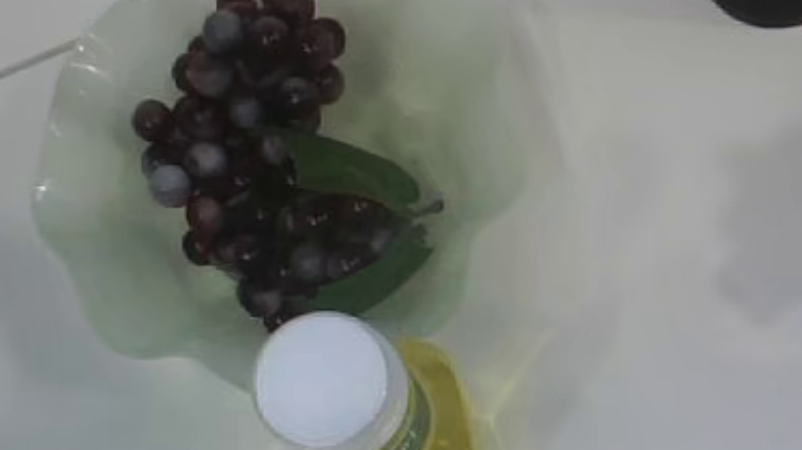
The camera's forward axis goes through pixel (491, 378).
Write the position of the bottle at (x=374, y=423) relative to the camera as x, y, z, in cm, using the axes x right, y down, z forward.
(-3.2, 1.2, 28.4)
